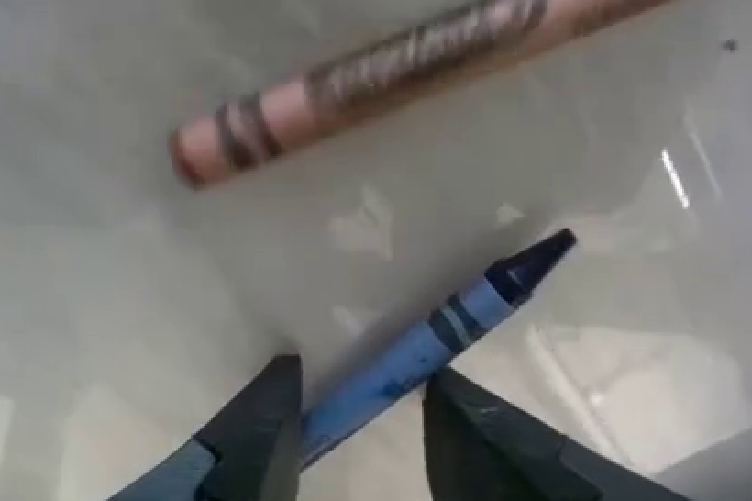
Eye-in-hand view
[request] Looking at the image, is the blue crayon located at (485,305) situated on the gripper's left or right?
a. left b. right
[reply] b. right
